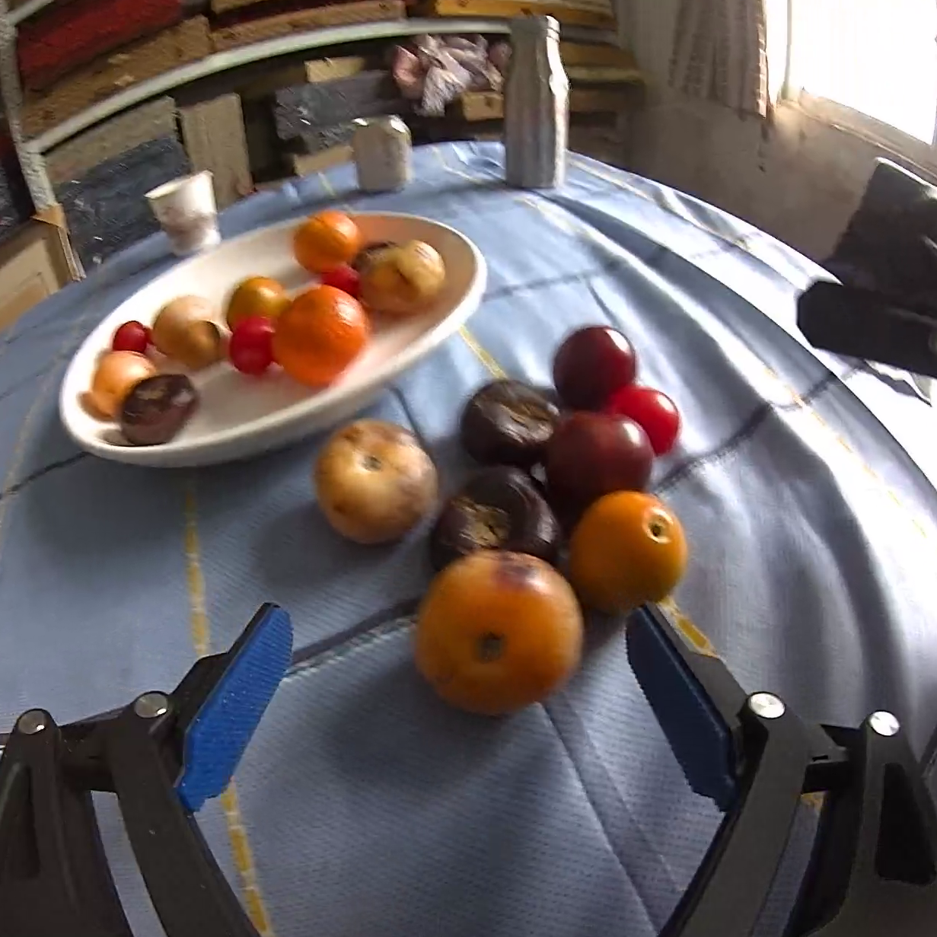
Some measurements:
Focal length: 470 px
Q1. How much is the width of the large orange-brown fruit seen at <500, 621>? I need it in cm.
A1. 4.1 cm

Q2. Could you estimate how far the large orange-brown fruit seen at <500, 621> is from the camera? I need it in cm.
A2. 10.6 cm

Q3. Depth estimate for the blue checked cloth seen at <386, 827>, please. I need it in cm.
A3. 10.4 cm

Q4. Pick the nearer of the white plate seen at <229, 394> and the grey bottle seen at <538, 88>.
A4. the white plate

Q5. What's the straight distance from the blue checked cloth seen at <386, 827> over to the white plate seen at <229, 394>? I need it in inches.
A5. 8.0 in

